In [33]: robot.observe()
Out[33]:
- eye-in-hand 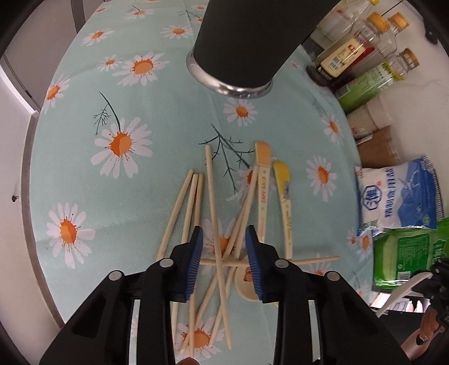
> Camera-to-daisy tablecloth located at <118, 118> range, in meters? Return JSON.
{"result_m": 0.139}
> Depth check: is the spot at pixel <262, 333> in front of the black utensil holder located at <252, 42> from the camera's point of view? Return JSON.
{"result": false}
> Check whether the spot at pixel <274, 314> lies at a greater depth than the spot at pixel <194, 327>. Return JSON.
{"result": true}
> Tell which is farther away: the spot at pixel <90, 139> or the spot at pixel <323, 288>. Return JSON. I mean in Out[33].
{"result": "spot at pixel <90, 139>"}
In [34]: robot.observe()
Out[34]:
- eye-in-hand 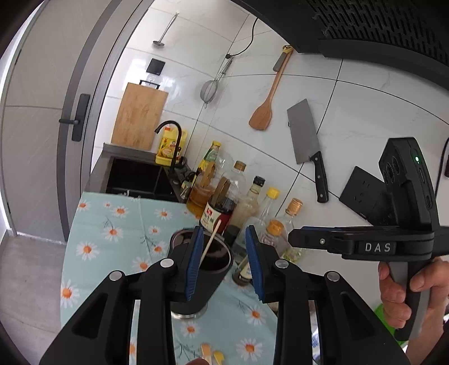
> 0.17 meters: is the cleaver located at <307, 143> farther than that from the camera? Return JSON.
{"result": true}
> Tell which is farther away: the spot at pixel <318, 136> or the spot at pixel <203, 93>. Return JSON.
{"result": "spot at pixel <203, 93>"}
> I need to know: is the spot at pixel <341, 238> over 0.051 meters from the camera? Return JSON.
{"result": true}
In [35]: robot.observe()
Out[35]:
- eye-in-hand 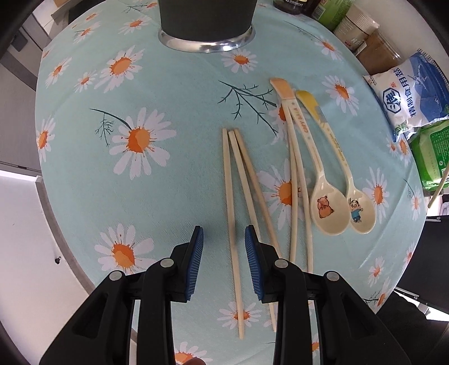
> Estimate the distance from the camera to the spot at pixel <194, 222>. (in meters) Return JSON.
{"result_m": 0.129}
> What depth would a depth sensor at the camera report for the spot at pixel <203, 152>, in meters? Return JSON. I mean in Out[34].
{"result_m": 0.900}
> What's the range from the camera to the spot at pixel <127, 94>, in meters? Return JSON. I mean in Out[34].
{"result_m": 0.733}
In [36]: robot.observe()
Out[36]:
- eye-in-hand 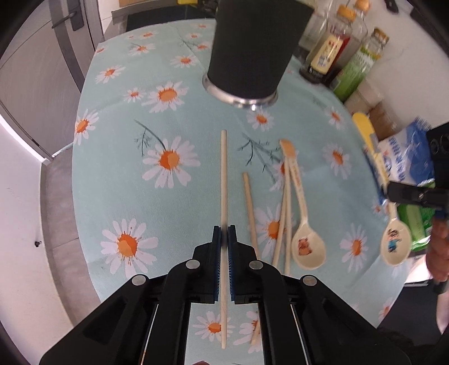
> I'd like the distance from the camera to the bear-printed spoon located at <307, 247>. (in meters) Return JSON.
{"result_m": 0.166}
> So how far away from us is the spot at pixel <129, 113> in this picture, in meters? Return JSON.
{"result_m": 0.191}
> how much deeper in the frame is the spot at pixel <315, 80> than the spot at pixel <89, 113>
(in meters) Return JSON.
{"result_m": 0.092}
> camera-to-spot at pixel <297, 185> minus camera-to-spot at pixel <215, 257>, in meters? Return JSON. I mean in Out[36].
{"result_m": 0.090}
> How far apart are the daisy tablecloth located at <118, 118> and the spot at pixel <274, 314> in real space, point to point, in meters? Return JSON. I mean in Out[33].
{"result_m": 0.267}
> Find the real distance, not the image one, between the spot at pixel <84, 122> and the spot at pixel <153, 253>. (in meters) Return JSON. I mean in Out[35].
{"result_m": 0.149}
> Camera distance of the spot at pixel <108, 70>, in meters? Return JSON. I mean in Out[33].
{"result_m": 0.140}
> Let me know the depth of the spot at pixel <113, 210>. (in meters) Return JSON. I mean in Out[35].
{"result_m": 0.123}
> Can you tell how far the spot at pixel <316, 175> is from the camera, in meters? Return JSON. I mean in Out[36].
{"result_m": 0.202}
